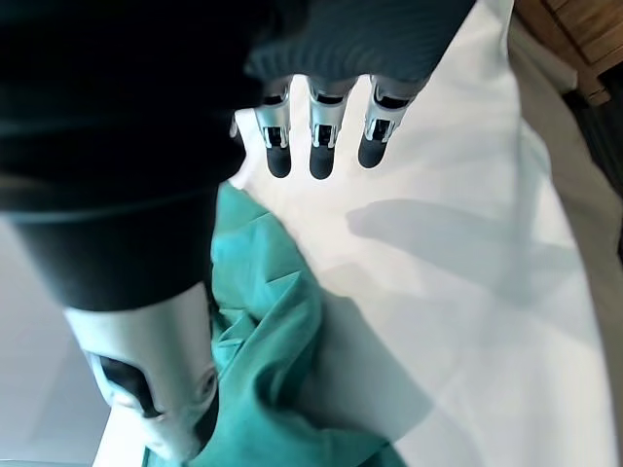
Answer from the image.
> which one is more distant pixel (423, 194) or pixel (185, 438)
Pixel (423, 194).
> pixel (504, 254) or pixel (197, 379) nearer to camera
Pixel (197, 379).
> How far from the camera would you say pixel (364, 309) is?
Around 22.4 cm.
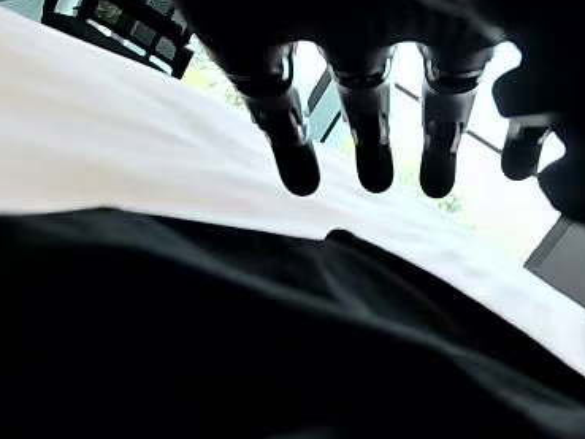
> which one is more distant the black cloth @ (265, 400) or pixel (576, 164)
The black cloth @ (265, 400).
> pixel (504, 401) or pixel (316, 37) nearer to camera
Pixel (316, 37).
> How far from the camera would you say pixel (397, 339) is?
Around 16.9 cm.
